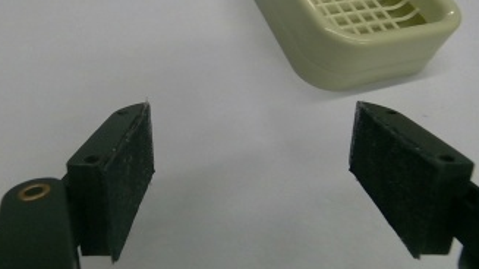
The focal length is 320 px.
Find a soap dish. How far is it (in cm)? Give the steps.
Pixel: (349, 2)
Opposite edges: (260, 10), (459, 10)
Size in the image = 459 − 260 = 199 px
Actual size ≈ 10.2 cm
Distance from the camera = focal length × actual size ÷ size in the image = 320 × 10.2 ÷ 199 = 16.4 cm
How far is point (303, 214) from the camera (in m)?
0.129
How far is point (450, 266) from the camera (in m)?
0.108
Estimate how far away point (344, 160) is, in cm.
14.5
